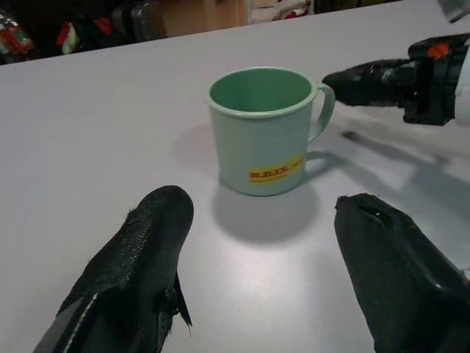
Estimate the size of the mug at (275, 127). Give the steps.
Physical size: about 11.5 cm
Edge pixels: (266, 66), (286, 191)
Size in pixels = sqrt((286 - 266)^2 + (191 - 66)^2) = 127 px
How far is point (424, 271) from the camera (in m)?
0.061
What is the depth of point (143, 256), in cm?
6.5
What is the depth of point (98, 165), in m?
0.329
